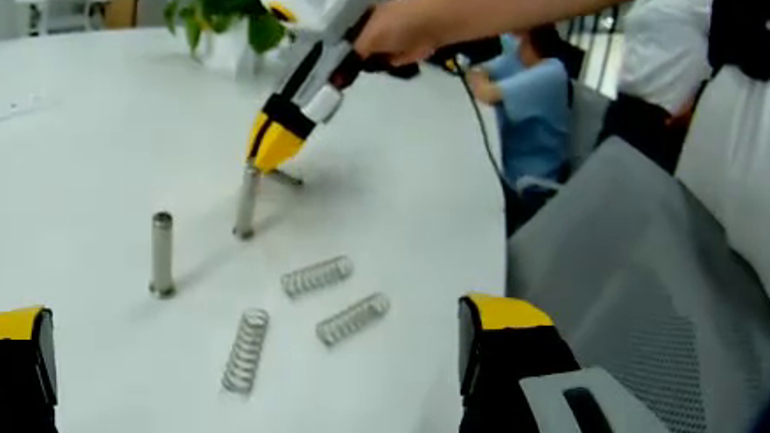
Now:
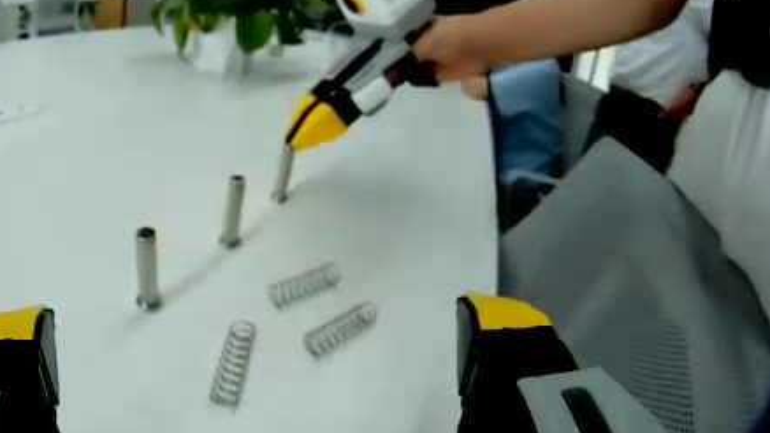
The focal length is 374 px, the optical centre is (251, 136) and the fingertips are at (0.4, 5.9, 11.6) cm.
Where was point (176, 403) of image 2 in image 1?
[187, 392]
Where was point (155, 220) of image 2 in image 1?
[171, 206]
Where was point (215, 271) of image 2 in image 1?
[228, 261]
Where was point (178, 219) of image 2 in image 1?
[190, 209]
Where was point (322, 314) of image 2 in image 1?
[335, 304]
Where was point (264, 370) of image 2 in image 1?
[276, 359]
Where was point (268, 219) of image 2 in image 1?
[282, 210]
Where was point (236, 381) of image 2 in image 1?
[249, 368]
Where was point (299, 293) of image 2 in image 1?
[312, 283]
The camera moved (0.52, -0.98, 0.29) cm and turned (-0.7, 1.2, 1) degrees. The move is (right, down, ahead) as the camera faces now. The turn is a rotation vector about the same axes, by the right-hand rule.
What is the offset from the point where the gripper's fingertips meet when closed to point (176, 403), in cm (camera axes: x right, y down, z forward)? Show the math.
In image 1: (187, 392)
Lens distortion: too large to triangulate
Depth by eye ≈ 15.1 cm
Right of the camera ≈ -3.8 cm
Down from the camera ≈ 13.6 cm
Offset = (right, down, depth) - fingertips = (-3.8, 13.6, 15.1) - (0.4, 5.9, 11.6) = (-4.2, 7.7, 3.5) cm
Between the fingers? no
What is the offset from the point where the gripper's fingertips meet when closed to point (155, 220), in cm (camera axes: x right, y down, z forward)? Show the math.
In image 1: (171, 206)
Lens distortion: too large to triangulate
Depth by eye ≈ 29.6 cm
Right of the camera ≈ -7.9 cm
Down from the camera ≈ 7.0 cm
Offset = (right, down, depth) - fingertips = (-7.9, 7.0, 29.6) - (0.4, 5.9, 11.6) = (-8.3, 1.1, 18.0) cm
Between the fingers? no
